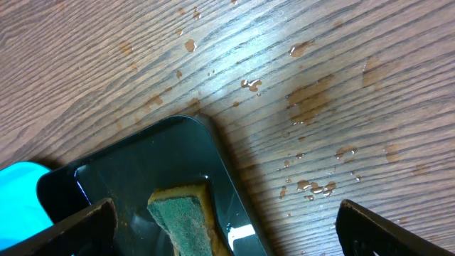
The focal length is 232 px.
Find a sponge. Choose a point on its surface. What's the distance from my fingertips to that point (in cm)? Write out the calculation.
Where the fingertips would meet: pixel (225, 212), depth ≈ 9.5 cm
Sponge: pixel (181, 220), depth ≈ 20.5 cm
Ahead = object depth − fingertip depth = 20.5 − 9.5 = 11.0 cm
Right of the fingertips ≈ -3.9 cm
Down from the fingertips ≈ 4.8 cm
Distance = √(ahead² + right² + down²) = √(11.0² + (-3.9)² + 4.8²) = 12.6 cm
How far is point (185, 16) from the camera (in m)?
0.189
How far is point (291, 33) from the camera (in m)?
0.177
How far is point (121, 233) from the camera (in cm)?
25.8
